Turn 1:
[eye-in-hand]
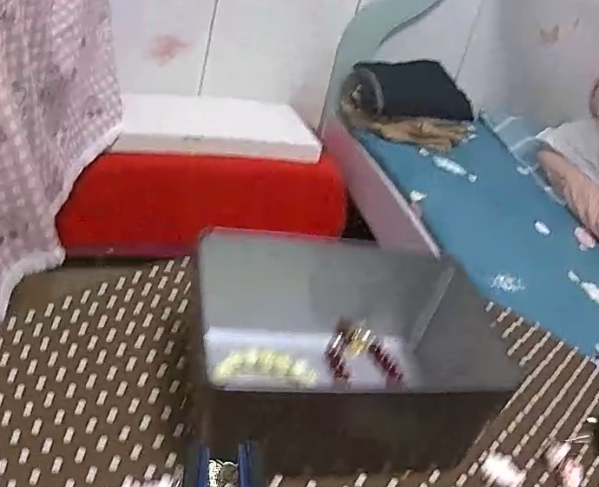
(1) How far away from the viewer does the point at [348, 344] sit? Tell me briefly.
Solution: About 31.3 centimeters.
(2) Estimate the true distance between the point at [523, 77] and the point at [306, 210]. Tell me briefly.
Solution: ~98.7 centimeters
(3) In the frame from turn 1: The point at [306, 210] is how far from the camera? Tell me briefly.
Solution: 142.6 centimeters or so.
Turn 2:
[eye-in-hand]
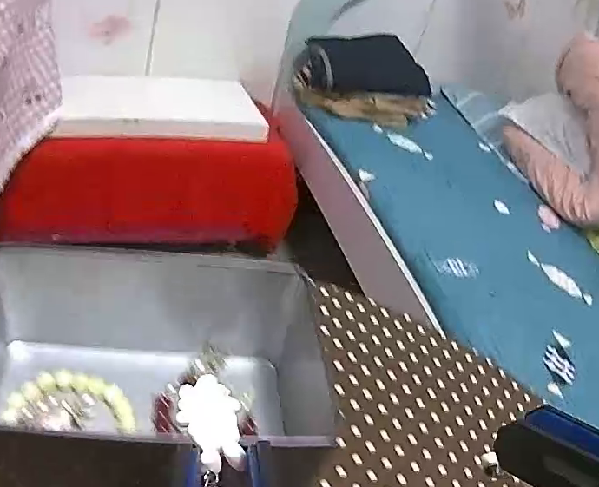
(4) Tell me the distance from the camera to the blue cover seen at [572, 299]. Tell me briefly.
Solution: 101.1 centimeters from the camera.
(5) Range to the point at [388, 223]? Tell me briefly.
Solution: The point at [388, 223] sits about 105.1 centimeters away.
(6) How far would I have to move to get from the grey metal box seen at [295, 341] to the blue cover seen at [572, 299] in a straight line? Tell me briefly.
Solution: roughly 95.1 centimeters
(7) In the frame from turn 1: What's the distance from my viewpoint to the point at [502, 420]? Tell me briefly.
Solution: Maybe 29.7 centimeters.
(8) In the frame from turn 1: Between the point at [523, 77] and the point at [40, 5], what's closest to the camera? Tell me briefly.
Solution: That would be the point at [40, 5].
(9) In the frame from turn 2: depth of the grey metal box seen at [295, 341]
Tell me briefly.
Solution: About 25.3 centimeters from the camera.
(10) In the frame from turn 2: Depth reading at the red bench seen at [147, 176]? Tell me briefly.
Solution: Approximately 123.7 centimeters.
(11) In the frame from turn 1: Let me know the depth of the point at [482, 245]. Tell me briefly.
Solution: About 109.3 centimeters.
